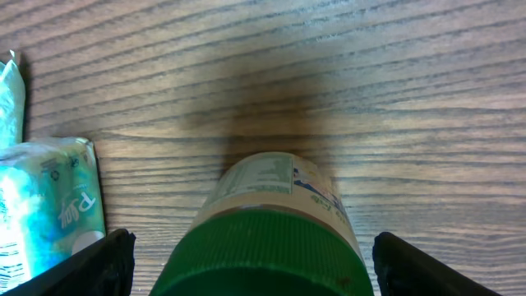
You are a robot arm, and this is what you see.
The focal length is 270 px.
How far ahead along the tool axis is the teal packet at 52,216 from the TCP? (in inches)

0.8 in

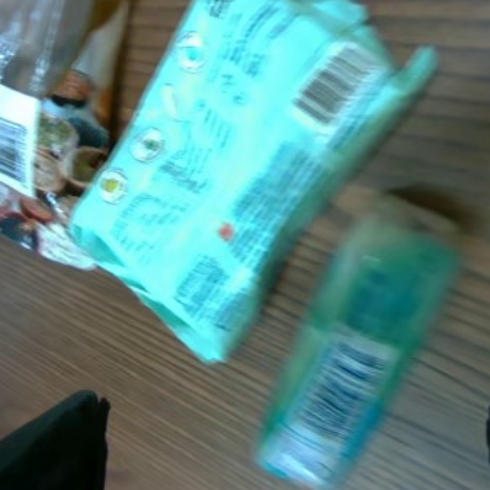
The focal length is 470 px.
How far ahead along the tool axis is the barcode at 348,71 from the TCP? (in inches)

2.8 in

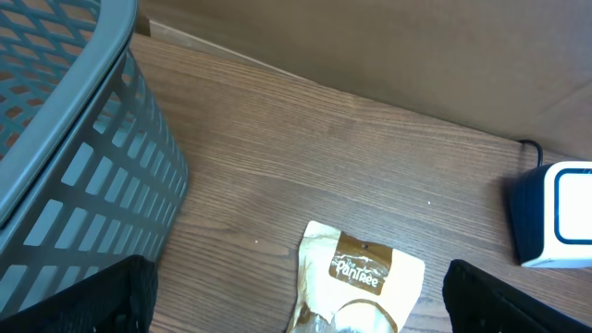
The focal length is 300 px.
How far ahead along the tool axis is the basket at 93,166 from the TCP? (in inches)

3.8 in

